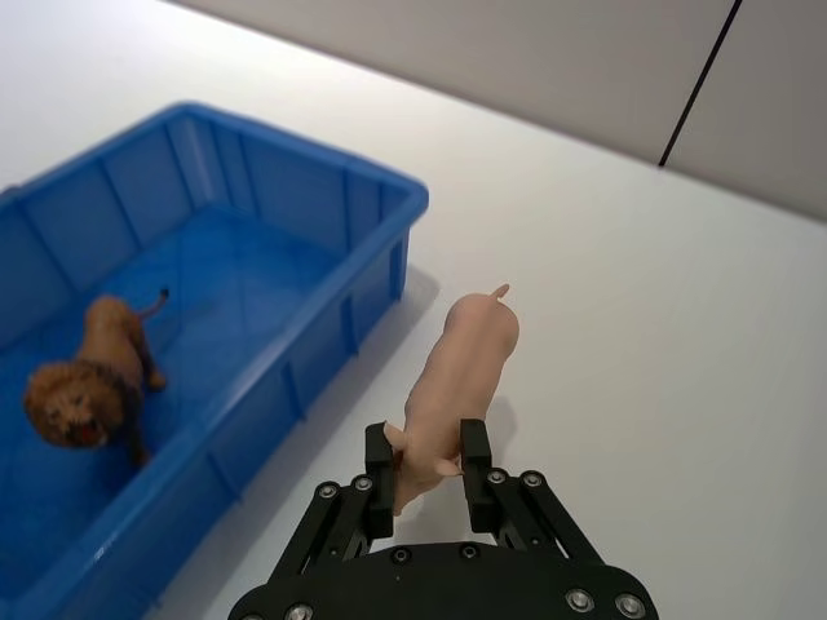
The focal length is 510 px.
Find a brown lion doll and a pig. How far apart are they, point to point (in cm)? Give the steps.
Brown lion doll: pixel (84, 401), depth ≈ 18.6 cm
Pig: pixel (455, 388), depth ≈ 17.6 cm
Difference across the image ≈ 13.6 cm
Depth difference = 18.6 − 17.6 = 1.0 cm
Total distance = √(difference across the image² + depth difference²) = √(13.6² + 1.0²) = 13.6 cm
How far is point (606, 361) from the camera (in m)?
0.292
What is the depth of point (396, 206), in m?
0.282
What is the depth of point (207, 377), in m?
0.268
